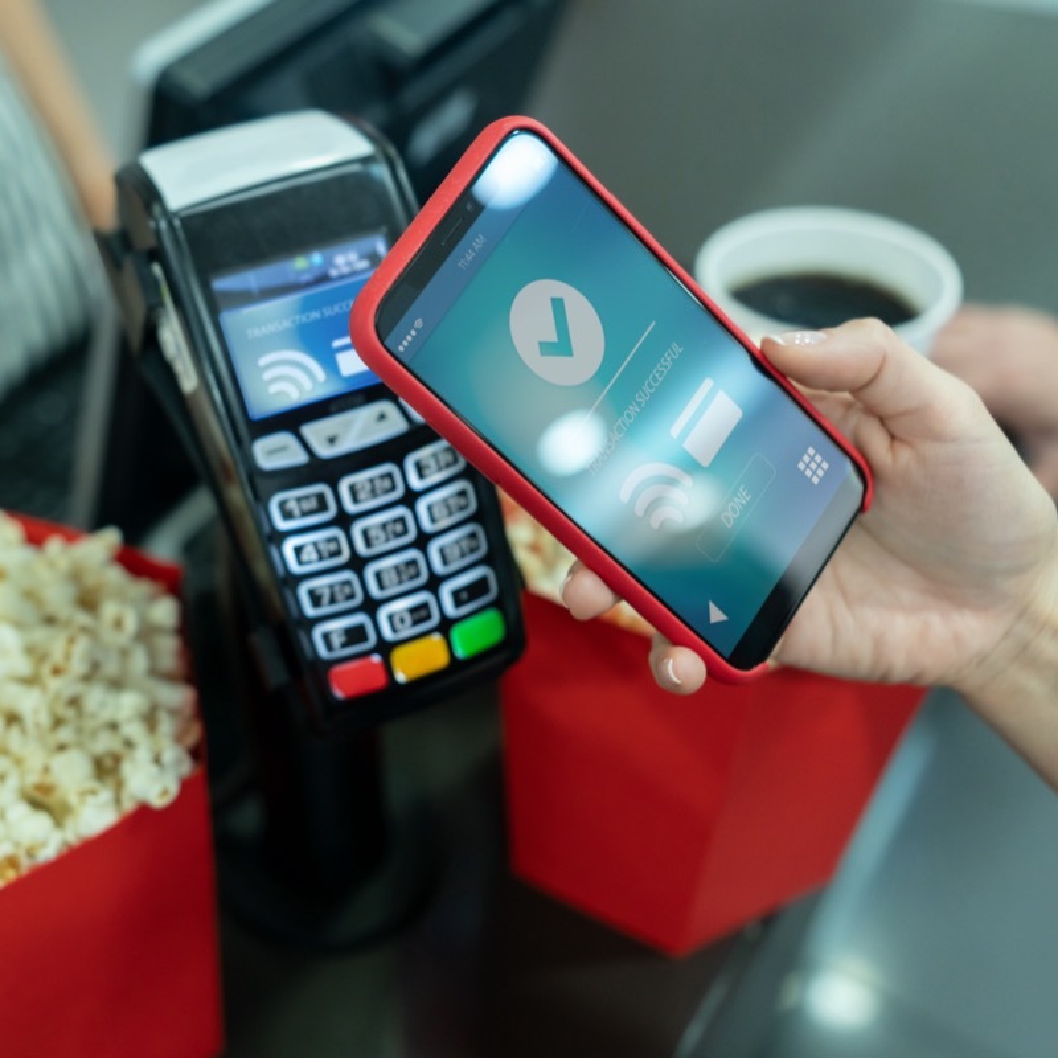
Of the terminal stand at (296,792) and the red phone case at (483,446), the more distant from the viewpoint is the terminal stand.
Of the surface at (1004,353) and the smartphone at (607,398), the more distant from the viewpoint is the surface at (1004,353).
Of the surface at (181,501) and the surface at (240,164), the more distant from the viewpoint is the surface at (181,501).
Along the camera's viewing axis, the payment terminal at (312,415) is 457 mm out.
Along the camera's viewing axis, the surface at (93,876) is 445 mm out.
